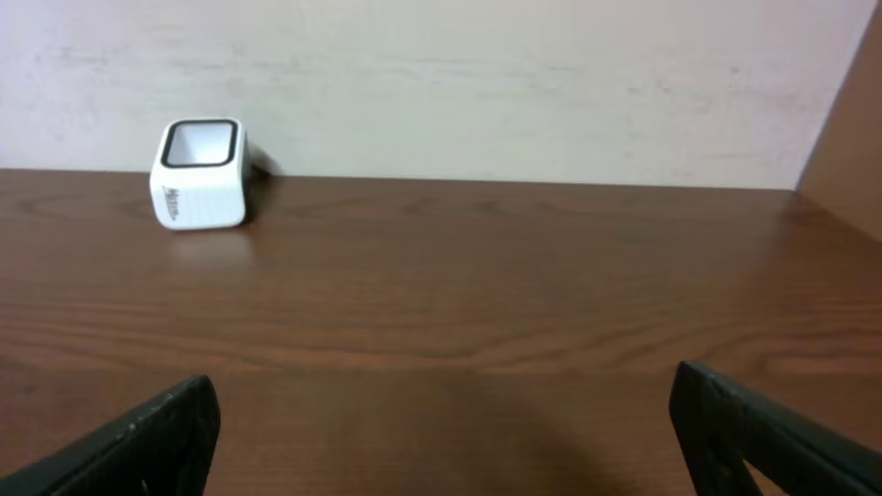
what sideways move puts the gripper in line with the white barcode scanner (cm)?
24.3 cm left
How far forward along the gripper's pointing direction does the white barcode scanner sit relative to the gripper's fingertips (cm)?
36.8 cm
